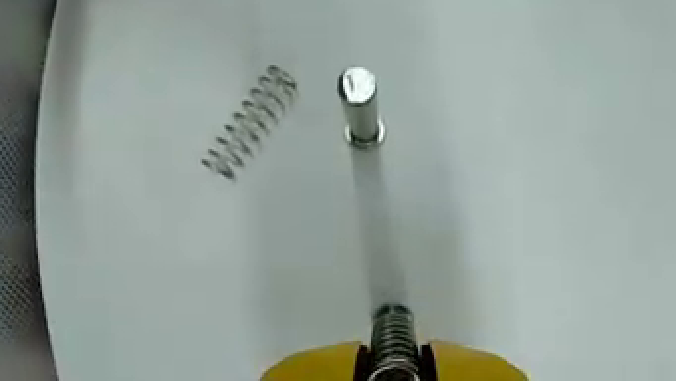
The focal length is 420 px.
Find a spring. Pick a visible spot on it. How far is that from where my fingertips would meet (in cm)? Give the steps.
Where the fingertips would meet: pixel (393, 355), depth ≈ 12.5 cm
Spring: pixel (274, 92), depth ≈ 17.6 cm
Ahead = object depth - fingertip depth = 17.6 - 12.5 = 5.1 cm
Right of the fingertips ≈ -5.0 cm
Down from the fingertips ≈ -9.2 cm
Straight-line distance = √(ahead² + right² + down²) = √(5.1² + (-5.0)² + (-9.2)²) = 11.6 cm
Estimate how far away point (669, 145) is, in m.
0.171
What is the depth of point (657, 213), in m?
0.165
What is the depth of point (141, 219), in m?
0.165
